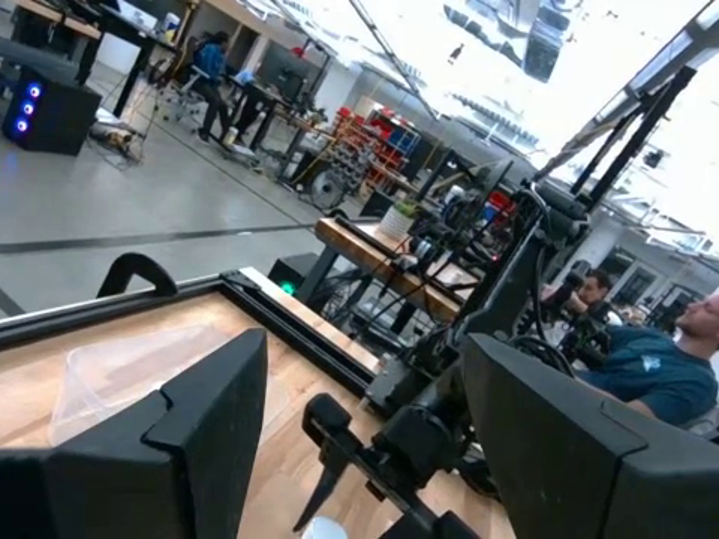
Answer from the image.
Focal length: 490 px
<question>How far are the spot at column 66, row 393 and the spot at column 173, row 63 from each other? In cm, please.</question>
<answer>537.7cm</answer>
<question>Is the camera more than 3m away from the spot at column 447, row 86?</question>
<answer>yes</answer>
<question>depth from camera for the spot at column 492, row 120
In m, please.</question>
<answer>5.144m</answer>
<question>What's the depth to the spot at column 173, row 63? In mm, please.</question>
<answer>5012mm</answer>
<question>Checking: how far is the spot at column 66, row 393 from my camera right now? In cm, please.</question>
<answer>45.7cm</answer>
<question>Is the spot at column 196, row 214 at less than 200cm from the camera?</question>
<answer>no</answer>
